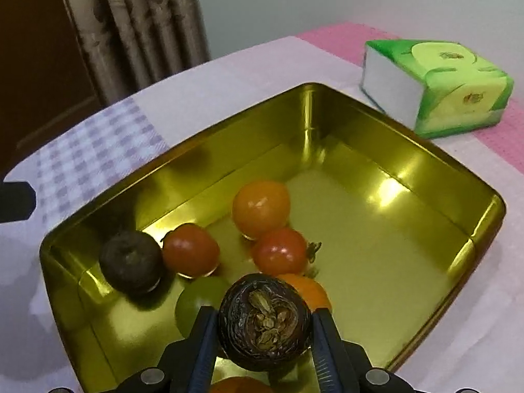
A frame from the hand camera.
Question: Which of the dark fruit and the gold tin is at the greater distance from the camera?
Answer: the gold tin

Question: How wide must the gripper open to fit around the dark fruit in centimetres?
Answer: 3.3 cm

